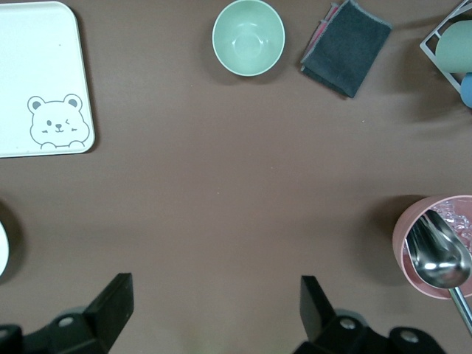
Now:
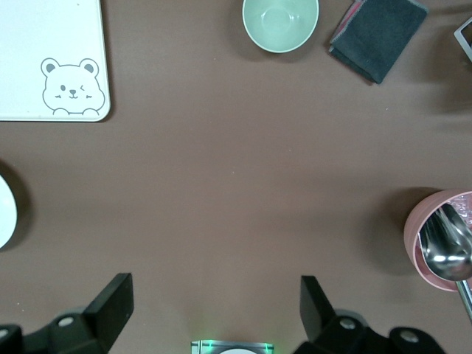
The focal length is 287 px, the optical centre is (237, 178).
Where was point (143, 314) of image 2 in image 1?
[139, 341]
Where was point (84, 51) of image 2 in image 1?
[67, 87]
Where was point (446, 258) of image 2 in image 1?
[437, 265]
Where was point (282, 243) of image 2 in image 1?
[273, 260]
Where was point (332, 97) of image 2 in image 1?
[309, 114]
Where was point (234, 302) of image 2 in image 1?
[229, 322]
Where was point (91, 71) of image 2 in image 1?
[74, 105]
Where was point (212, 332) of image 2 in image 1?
out of view
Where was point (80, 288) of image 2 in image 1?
hidden
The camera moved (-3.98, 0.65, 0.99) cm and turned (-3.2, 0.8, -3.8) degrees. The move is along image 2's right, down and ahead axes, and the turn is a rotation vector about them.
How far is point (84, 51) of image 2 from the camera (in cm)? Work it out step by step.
In image 1: (67, 87)
Lens distortion: small
Without the rotation = (67, 87) rotated by (3.2, -0.8, 3.8) degrees = (65, 57)
Parallax in x = 65 − 84 = -19 px
Pixels from centre = 65 − 237 = -172 px
Depth = (focal length × move right − pixels from centre × move ahead) ÷ parallax = (287 × (-3.98) − (-172) × 0.99) ÷ (-19) = (-1142.26 − (-170.28)) ÷ (-19) = -971.98 ÷ (-19) = 51.2 cm
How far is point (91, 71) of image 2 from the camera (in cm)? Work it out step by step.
In image 1: (74, 105)
Lens distortion: small
Without the rotation = (74, 105) rotated by (3.2, -0.8, 3.8) degrees = (72, 76)
Parallax in x = 72 − 91 = -19 px
Pixels from centre = 72 − 237 = -165 px
Depth = (focal length × move right − pixels from centre × move ahead) ÷ parallax = (287 × (-3.98) − (-165) × 0.99) ÷ (-19) = (-1142.26 − (-163.35)) ÷ (-19) = -978.91 ÷ (-19) = 51.5 cm
